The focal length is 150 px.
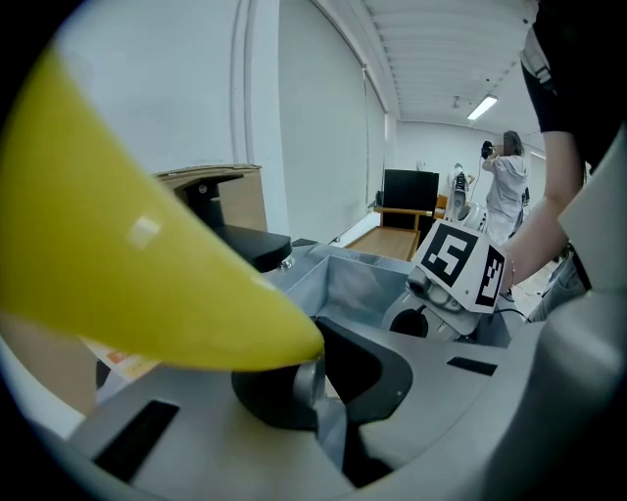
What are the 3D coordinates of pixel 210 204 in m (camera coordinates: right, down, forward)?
(-0.114, -0.049, 0.138)

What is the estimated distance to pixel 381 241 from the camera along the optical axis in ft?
2.47

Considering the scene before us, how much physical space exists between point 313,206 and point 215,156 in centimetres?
73.1

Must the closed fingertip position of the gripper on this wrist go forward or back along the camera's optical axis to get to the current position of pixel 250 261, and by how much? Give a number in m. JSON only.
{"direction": "back", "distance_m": 0.020}

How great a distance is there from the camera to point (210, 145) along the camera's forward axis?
0.21 m

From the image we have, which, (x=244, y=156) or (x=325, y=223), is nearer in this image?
(x=244, y=156)

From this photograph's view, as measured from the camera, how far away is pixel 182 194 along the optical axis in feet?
0.38

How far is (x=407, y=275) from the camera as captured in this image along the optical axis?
0.811 ft

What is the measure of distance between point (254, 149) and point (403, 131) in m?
4.59

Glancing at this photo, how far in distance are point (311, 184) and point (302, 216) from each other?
209 millimetres

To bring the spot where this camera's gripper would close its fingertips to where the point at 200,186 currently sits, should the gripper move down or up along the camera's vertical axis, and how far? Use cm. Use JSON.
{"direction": "up", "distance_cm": 11.7}

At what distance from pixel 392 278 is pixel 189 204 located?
1.088ft

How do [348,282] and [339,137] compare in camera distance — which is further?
[339,137]

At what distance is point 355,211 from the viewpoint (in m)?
1.61

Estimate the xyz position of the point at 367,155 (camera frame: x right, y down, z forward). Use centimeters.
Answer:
(71.0, -124.9, 170.9)

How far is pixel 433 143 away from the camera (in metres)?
2.58

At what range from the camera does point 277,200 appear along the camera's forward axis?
364 millimetres

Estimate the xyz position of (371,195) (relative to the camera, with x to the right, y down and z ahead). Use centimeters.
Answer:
(89.7, -84.0, 215.1)

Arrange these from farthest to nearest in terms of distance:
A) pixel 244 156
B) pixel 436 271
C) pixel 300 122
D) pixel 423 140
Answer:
1. pixel 423 140
2. pixel 300 122
3. pixel 244 156
4. pixel 436 271

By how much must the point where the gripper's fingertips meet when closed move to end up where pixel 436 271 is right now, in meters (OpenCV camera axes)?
(0.117, -0.030, 0.016)

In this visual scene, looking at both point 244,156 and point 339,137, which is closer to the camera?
point 244,156

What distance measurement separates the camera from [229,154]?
25.0cm

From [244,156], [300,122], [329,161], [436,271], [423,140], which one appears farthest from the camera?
[423,140]

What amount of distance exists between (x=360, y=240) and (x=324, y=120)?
2.752ft

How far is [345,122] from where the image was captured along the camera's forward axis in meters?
1.05

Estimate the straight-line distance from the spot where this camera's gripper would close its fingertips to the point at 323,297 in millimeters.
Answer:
250

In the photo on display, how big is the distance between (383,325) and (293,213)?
2.268ft
